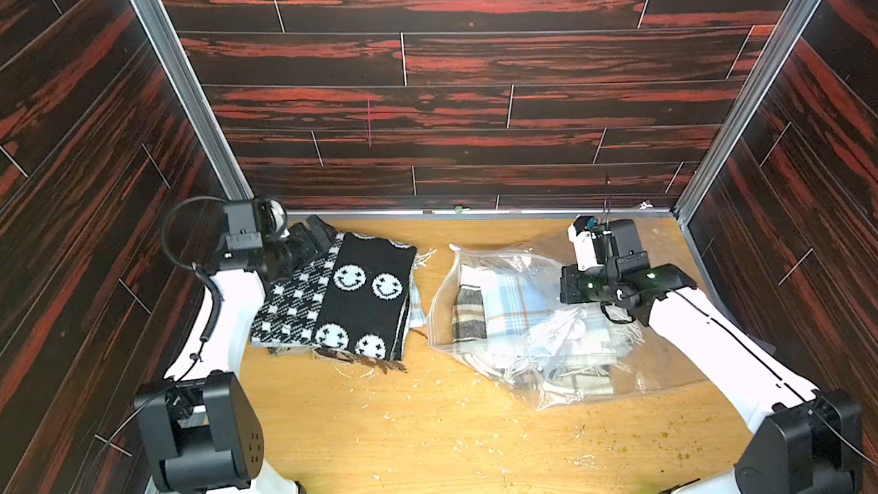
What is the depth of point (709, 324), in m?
0.526
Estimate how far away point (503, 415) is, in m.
0.886
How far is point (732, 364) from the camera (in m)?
0.488
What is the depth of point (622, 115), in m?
1.005
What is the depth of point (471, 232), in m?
1.191
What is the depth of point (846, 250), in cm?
75.0
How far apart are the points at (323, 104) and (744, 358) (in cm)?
88.2
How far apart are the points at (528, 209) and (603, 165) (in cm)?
23.6
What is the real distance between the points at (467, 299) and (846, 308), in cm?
67.1
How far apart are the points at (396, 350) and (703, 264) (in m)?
0.830
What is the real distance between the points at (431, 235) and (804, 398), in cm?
87.2
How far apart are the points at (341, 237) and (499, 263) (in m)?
0.355
